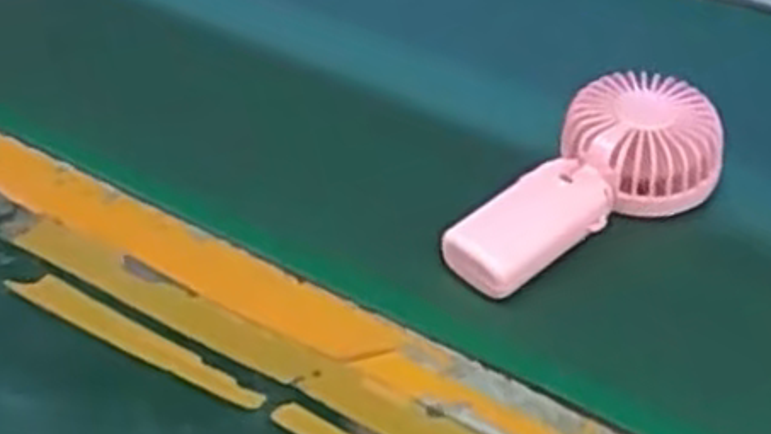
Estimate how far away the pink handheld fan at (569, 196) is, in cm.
61.4
